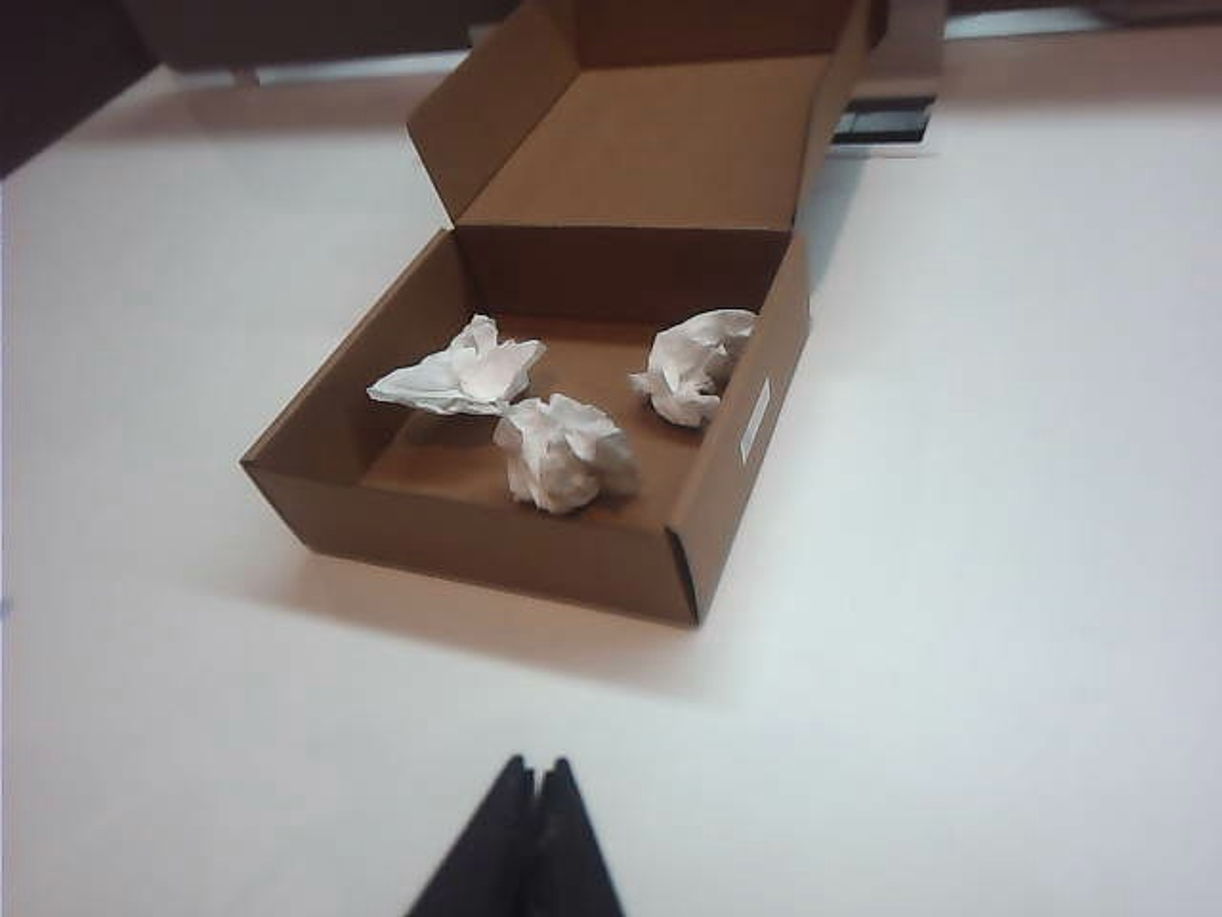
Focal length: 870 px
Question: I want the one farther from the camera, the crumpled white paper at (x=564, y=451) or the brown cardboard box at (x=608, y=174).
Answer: brown cardboard box

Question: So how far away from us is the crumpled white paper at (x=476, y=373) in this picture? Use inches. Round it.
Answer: 17

